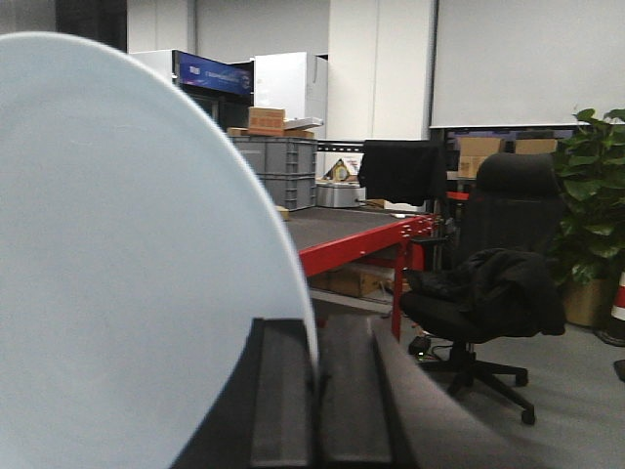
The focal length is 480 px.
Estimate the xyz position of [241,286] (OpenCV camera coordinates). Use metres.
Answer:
(-0.018, 0.017, 0.123)

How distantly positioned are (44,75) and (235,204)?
69mm

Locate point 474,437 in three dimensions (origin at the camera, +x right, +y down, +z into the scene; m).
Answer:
(0.023, 0.032, 0.070)

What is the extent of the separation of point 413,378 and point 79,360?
10.8cm

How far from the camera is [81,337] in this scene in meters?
0.147

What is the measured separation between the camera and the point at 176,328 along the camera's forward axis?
13.4 centimetres

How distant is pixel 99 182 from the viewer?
0.140 meters

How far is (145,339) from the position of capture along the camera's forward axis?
139 millimetres

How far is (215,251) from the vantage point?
12.6 cm

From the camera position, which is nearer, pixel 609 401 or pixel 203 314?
pixel 203 314

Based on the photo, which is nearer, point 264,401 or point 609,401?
point 264,401

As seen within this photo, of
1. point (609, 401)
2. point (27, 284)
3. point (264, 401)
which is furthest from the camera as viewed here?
point (609, 401)

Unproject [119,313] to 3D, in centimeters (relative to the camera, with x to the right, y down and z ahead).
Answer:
(-5.6, 2.8, 14.2)

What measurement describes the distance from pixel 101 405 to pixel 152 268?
4.7cm

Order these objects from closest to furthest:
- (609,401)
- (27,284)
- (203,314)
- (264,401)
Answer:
(264,401) < (203,314) < (27,284) < (609,401)

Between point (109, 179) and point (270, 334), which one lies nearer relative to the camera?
point (270, 334)

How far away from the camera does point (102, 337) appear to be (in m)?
0.144

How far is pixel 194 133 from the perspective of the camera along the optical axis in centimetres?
12.1

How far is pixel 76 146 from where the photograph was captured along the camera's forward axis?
5.56 inches

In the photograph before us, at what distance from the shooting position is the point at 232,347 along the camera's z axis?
12.7 cm

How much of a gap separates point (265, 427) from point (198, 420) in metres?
0.067

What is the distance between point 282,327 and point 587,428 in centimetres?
229.8
